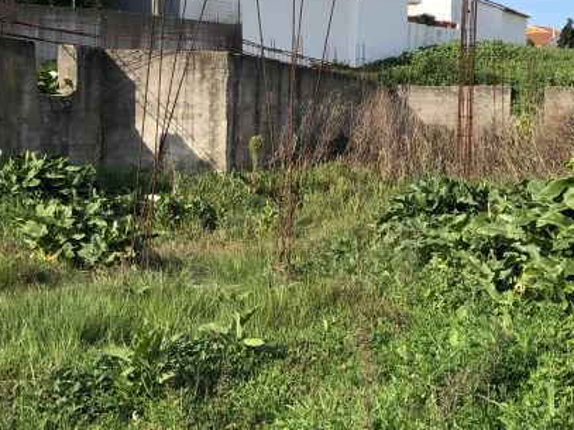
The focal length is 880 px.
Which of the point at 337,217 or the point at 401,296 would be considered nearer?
the point at 401,296

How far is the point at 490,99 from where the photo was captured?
49.1 ft

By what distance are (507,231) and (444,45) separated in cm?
2026

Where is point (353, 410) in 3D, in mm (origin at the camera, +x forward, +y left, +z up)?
(3147, -239, -697)

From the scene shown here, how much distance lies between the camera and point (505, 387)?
329 centimetres

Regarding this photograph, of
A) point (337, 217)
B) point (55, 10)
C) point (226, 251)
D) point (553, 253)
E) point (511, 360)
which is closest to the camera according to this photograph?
point (511, 360)

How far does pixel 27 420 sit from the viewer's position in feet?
11.2

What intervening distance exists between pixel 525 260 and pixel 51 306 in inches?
101

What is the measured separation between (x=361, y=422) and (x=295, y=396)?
56 cm

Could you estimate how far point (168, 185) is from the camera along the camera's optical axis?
972 cm

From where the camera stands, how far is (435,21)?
29961mm

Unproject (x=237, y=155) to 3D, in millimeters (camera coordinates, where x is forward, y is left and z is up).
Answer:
(11203, 601, 745)

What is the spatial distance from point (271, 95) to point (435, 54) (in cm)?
1214

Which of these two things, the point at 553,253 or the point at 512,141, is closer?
the point at 553,253

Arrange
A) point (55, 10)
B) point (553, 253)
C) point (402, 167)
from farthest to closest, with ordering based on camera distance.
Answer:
point (55, 10) → point (402, 167) → point (553, 253)

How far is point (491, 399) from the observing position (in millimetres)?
3156

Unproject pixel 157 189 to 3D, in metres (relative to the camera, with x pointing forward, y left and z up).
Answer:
(9.41, 1.33, 0.27)

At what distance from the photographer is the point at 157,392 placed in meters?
3.62

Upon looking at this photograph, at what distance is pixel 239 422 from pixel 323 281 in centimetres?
227

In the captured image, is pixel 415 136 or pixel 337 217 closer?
pixel 337 217

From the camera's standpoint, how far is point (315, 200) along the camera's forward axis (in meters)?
9.33

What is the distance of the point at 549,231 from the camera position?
483cm

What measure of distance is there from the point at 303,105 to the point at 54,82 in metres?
3.55
